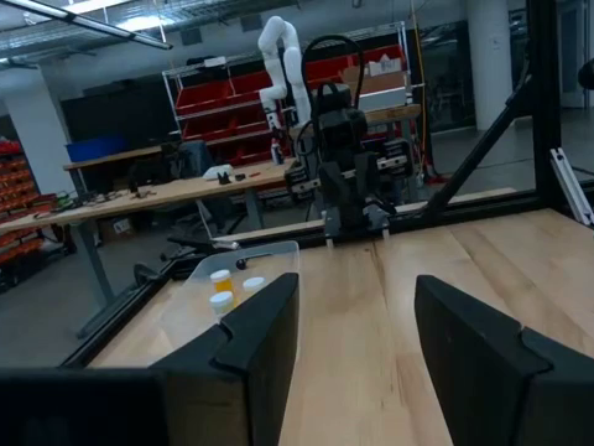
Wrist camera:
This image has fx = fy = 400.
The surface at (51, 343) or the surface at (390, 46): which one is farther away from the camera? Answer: surface at (390, 46)
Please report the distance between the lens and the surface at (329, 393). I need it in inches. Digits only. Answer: 15.1
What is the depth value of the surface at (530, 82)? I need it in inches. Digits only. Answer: 25.5
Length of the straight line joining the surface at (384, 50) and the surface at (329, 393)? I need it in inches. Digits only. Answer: 131.5
